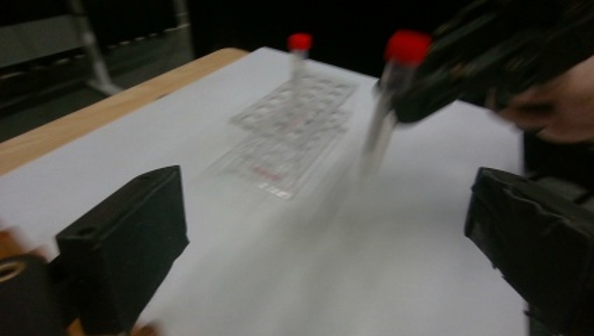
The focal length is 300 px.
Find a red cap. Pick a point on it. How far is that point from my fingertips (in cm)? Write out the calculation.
Where the fingertips would meet: at (324, 185), depth ≈ 11.2 cm
Red cap: at (409, 42), depth ≈ 16.9 cm
Forward = object depth − fingertip depth = 16.9 − 11.2 = 5.7 cm
Right of the fingertips ≈ 5.3 cm
Down from the fingertips ≈ -7.7 cm
Straight-line distance = √(forward² + right² + down²) = √(5.7² + 5.3² + (-7.7)²) = 10.9 cm
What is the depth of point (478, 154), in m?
0.407
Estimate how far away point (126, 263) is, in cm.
6.5
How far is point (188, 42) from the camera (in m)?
2.275
